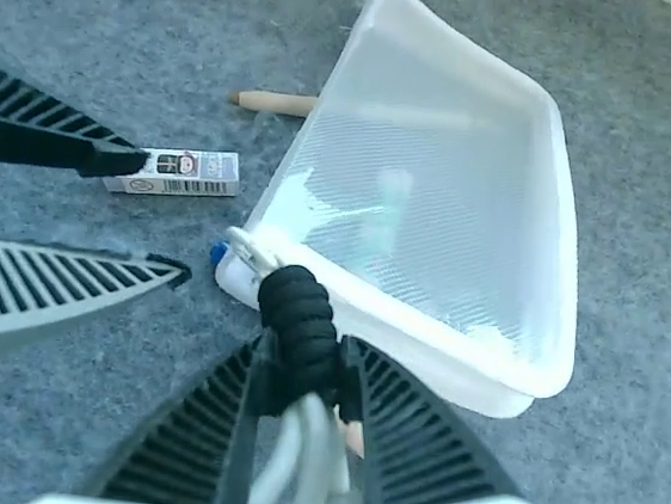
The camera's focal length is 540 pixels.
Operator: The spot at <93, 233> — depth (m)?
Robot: 0.242m
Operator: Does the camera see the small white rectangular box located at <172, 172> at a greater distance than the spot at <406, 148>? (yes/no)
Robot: no
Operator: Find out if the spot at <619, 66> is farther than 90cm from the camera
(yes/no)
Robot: no
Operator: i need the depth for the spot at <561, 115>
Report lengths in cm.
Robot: 33.0cm
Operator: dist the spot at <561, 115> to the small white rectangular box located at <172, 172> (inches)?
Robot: 9.2in
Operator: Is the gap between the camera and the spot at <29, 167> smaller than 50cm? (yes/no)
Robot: yes
